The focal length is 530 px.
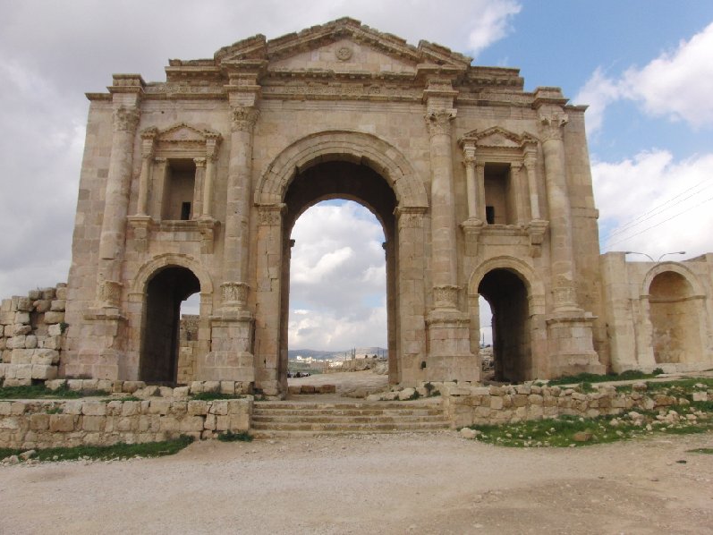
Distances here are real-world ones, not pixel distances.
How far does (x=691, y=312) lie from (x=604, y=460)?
35.4 ft

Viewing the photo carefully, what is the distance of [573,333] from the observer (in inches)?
638

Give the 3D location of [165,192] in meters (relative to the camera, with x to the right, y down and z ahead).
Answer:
(-6.38, -2.49, 17.74)

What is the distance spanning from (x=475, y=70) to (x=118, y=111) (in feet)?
40.0

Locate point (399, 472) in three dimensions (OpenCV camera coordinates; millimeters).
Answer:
(691, 3305, 8579)

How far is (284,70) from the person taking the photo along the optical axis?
18.0 metres

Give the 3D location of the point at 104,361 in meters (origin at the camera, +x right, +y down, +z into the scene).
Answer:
(-7.35, 2.75, 15.51)

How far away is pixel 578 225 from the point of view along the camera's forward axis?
18.1 metres

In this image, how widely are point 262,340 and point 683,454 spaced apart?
36.5 feet

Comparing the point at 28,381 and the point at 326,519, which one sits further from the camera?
the point at 28,381

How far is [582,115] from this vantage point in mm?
18944

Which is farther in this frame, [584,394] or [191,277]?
[191,277]

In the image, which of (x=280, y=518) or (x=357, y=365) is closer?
(x=280, y=518)

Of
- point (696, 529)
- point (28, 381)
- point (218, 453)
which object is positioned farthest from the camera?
point (28, 381)

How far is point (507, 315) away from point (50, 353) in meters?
15.5

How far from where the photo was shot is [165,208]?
1796 cm

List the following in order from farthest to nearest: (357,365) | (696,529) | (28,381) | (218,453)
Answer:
(357,365), (28,381), (218,453), (696,529)

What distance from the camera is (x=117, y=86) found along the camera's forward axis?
697 inches

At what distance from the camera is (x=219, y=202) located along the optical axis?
17.3 meters

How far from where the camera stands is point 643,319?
55.3 feet

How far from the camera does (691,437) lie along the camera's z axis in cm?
1034

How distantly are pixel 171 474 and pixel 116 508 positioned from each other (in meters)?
2.06

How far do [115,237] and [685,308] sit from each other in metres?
18.4
